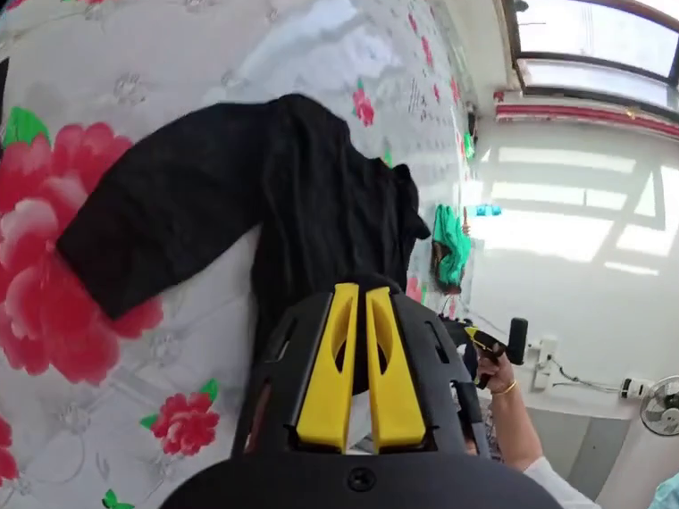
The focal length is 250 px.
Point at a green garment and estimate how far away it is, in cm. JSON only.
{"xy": [448, 229], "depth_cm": 92.2}
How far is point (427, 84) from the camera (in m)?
0.788
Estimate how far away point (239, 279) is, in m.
0.266
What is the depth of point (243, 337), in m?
0.276
